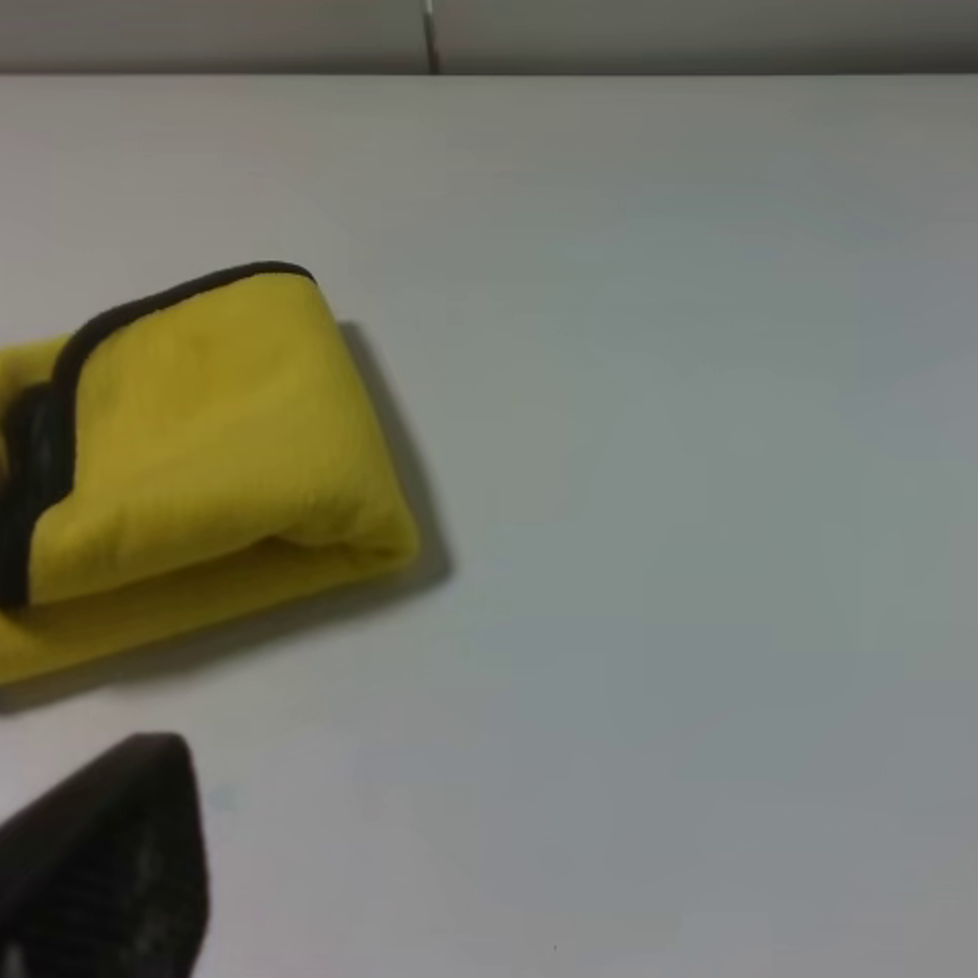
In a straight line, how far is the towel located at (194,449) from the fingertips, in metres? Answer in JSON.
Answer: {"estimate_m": 0.353}
